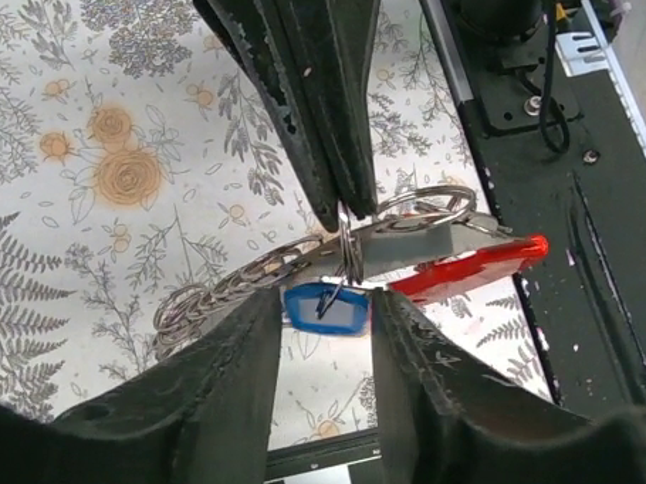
What is the lateral distance, with direction, from the gripper tips to the blue-tagged key at pixel 345,317? Give it in inches. Just the number. Positive means right.
0.2
Distance of the blue-tagged key at pixel 345,317 from the lens? Give it in inches. Just the number.
5.3
